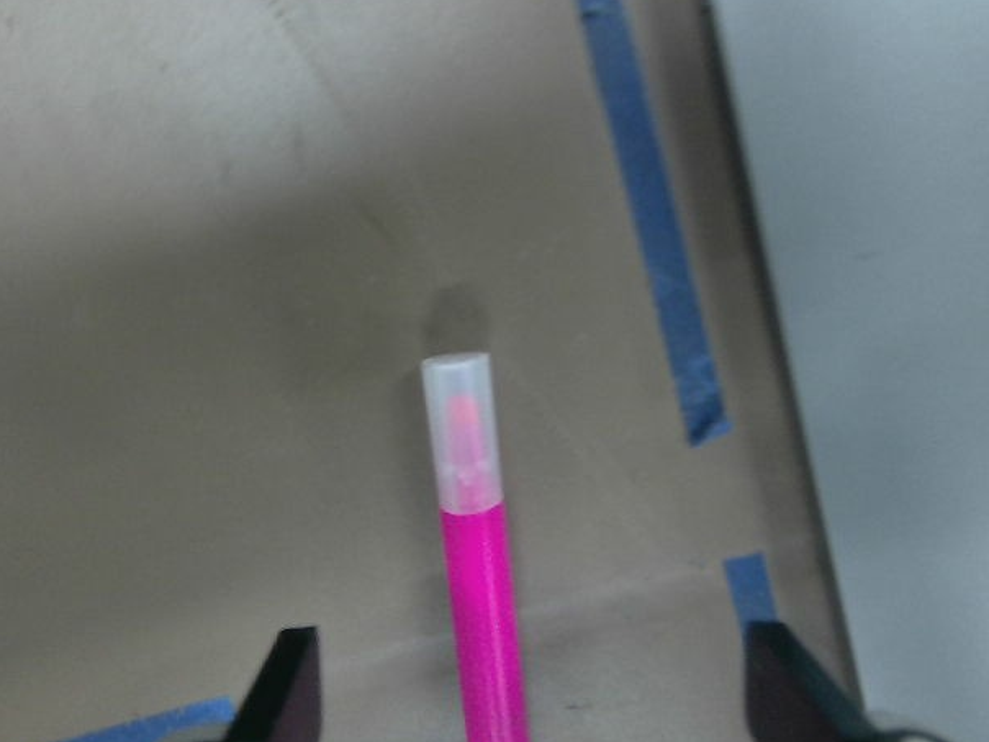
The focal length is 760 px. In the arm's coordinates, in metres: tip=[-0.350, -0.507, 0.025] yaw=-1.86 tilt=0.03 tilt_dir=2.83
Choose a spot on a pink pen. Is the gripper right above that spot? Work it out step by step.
Pink pen: pixel (482, 598)
Where the gripper would land: (520, 588)
Error right in the image ≈ -0.009 m
Error up in the image ≈ 0.000 m
Image right, in the arm's axes = (cos(yaw), sin(yaw)) = (cos(-1.86), sin(-1.86)) = (-0.285, -0.958)
Image up, in the arm's axes = (-sin(yaw), cos(yaw)) = (0.958, -0.285)
Move = error right * image right + error up * image up = -0.009 * (-0.285, -0.958) + 0.000 * (0.958, -0.285) = (0.003, 0.009) m
Goal = tip + move = (-0.350, -0.507) + (0.003, 0.009) = (-0.347, -0.498) m
Length of the move = sqrt(0.003^2 + 0.009^2) = 0.009 m
Lined up (within 0.02 m)? 0.009 < 0.02, so yes
